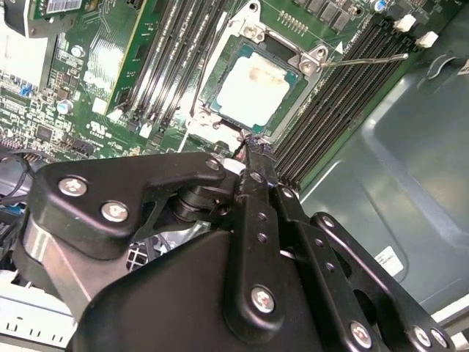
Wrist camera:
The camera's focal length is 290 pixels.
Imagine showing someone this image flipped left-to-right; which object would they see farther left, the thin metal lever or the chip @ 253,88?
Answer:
the thin metal lever
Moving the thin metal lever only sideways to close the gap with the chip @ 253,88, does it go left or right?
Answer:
left
